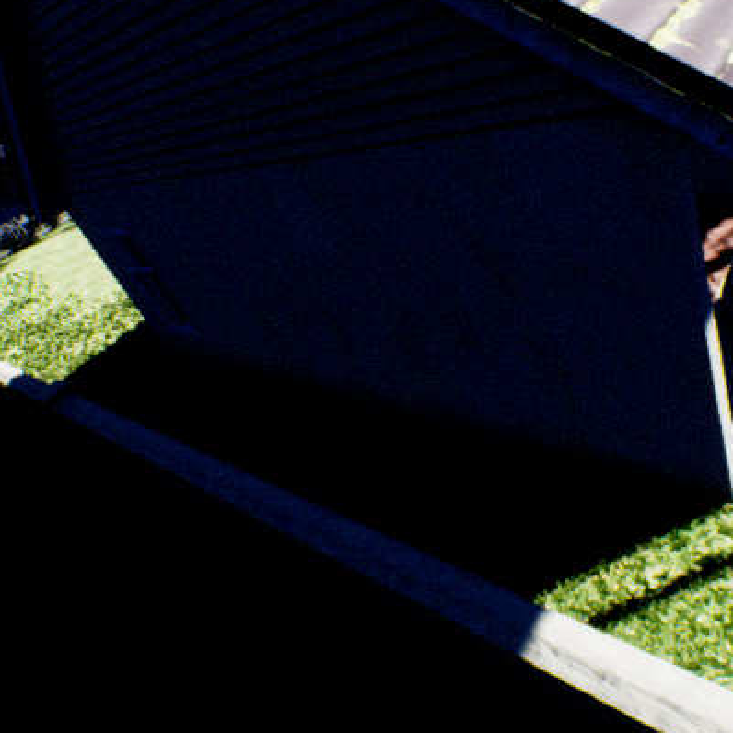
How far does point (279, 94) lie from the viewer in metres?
4.86

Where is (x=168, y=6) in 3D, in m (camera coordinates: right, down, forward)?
(-1.76, -3.20, 4.95)

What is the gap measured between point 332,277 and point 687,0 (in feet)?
13.9

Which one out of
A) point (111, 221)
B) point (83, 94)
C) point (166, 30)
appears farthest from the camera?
point (111, 221)

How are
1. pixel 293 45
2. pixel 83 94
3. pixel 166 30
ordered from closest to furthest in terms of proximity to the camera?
pixel 293 45
pixel 166 30
pixel 83 94

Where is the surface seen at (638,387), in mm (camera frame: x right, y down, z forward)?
(2184, 147, 4647)

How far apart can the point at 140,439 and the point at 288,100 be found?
5.02 meters

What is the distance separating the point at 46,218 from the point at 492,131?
8491 mm

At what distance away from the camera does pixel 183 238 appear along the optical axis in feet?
26.0

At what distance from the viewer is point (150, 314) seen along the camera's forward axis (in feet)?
35.5

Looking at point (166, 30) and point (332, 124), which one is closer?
point (332, 124)

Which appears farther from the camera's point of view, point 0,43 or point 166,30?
point 0,43

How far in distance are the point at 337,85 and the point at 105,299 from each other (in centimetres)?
1380

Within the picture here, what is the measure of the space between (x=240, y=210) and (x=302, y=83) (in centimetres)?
221

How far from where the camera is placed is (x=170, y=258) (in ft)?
28.3

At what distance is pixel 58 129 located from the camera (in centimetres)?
805

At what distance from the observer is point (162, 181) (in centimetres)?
720

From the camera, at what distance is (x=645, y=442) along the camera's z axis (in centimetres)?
505

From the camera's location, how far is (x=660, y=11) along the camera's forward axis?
102 inches

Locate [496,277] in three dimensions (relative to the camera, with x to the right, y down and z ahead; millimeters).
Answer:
(1083, -763, 4769)

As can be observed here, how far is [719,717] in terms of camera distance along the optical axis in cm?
328

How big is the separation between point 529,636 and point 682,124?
326 centimetres
